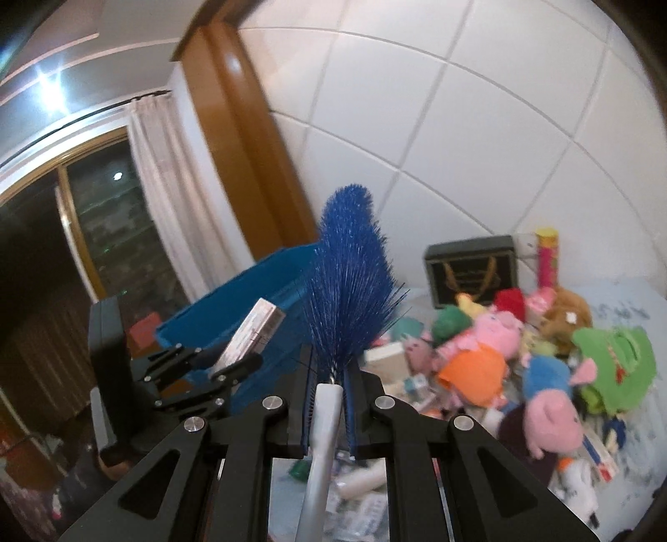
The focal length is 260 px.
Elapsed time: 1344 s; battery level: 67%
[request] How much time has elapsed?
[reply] The elapsed time is 1344 s.
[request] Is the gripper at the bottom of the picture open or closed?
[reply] Mostly closed, around a handle
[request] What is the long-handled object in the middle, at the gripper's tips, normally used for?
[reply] It is normally used for scrubbing or sweeping things clean.
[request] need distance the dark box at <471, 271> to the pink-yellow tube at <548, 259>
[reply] 24.0 cm
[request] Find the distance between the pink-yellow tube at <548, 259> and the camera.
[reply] 49.9 cm
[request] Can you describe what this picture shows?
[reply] A black gripper holds a blue-bristled brush with a pale handle in a room with white tiled walls, with a blue bin, a second black gripper holding a small box, and a pile of colourful soft toys behind it.
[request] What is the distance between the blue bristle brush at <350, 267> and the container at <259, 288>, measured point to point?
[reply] 78.5 cm
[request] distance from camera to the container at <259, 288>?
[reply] 86.4 cm
